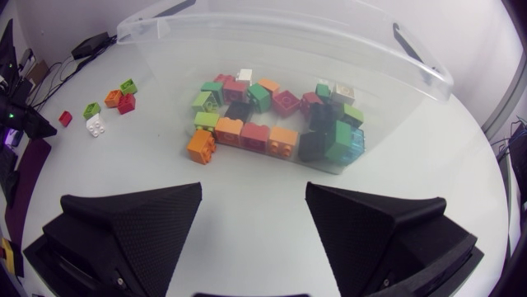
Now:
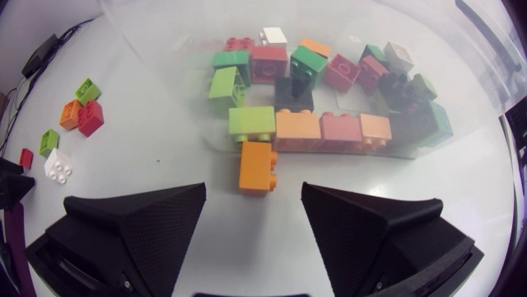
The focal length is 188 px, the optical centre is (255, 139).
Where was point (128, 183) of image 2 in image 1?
[138, 144]
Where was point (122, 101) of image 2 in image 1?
[149, 100]
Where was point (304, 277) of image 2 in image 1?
[210, 224]
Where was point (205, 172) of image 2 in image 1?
[180, 147]
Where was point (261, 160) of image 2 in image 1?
[202, 139]
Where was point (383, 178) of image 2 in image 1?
[297, 181]
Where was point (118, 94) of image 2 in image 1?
[149, 95]
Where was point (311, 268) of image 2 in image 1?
[217, 220]
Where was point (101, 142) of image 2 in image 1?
[130, 119]
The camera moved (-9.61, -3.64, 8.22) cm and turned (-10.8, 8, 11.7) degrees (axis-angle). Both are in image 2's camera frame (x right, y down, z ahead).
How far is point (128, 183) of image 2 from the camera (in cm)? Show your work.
In image 1: (138, 144)
Lens distortion: too large to triangulate
Depth ~ 13.9 cm
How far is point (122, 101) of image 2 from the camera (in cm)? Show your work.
In image 1: (149, 100)
Lens distortion: too large to triangulate
Depth ~ 17.8 cm
